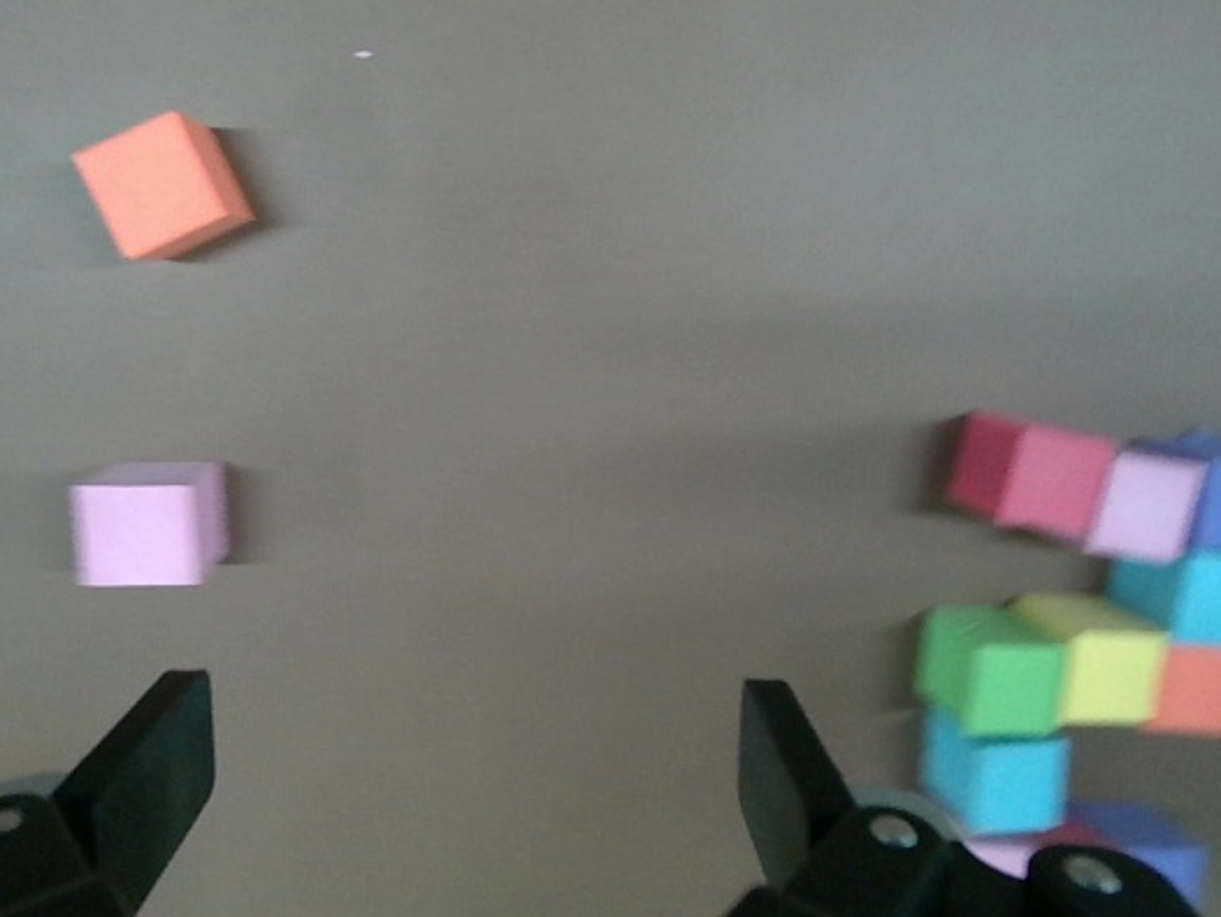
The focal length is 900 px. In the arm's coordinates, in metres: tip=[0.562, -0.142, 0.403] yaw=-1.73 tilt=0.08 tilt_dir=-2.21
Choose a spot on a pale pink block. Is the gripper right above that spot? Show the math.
Pale pink block: at (147, 516)
Where the gripper would land: (474, 405)
Gap right in the image ~ -0.186 m
Gap up in the image ~ -0.050 m
Image right, in the arm's axes = (cos(yaw), sin(yaw)) = (cos(-1.73), sin(-1.73)) = (-0.159, -0.987)
Image up, in the arm's axes = (-sin(yaw), cos(yaw)) = (0.987, -0.159)
Move = gap right * image right + gap up * image up = -0.186 * (-0.159, -0.987) + (-0.050) * (0.987, -0.159) = (-0.020, 0.192) m
New position = tip + move = (0.562, -0.142) + (-0.020, 0.192) = (0.542, 0.050) m
Distance to move = sqrt((-0.020)**2 + 0.192**2) = 0.193 m
Lined up (within 0.02 m)? 0.193 >= 0.02, so no
